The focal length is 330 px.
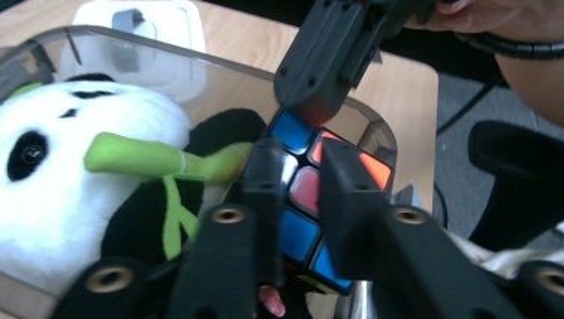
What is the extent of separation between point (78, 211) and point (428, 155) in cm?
33.4

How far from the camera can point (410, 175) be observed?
0.339 m

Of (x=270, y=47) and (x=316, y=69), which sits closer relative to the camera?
(x=316, y=69)

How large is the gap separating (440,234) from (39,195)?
0.165 m

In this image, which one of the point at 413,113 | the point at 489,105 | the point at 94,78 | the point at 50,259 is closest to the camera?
the point at 50,259

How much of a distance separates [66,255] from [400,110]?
372 millimetres

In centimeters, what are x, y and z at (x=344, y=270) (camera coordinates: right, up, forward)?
(1.6, -2.8, 8.4)

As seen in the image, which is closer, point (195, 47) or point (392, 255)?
point (392, 255)

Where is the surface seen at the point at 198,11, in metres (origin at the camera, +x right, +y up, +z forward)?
(-0.131, 0.231, 0.497)

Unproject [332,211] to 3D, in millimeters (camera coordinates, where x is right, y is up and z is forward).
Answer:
(14, -14, 89)

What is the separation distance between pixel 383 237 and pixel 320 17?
3.21 inches

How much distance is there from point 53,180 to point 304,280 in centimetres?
12.5

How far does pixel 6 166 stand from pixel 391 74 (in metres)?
0.430

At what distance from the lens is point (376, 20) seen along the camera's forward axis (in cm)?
11.6

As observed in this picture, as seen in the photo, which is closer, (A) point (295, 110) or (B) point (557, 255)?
(A) point (295, 110)

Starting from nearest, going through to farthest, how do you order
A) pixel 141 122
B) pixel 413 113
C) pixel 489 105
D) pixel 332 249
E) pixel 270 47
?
pixel 332 249 → pixel 141 122 → pixel 413 113 → pixel 270 47 → pixel 489 105

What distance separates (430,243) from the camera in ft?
0.208

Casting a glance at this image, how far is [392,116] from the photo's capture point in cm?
39.5

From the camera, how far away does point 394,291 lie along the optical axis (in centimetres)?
6.5

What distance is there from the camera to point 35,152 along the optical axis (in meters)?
0.156

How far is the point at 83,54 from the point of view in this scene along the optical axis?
22.0 cm

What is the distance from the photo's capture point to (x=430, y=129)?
389 mm

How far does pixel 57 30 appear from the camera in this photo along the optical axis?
209 mm
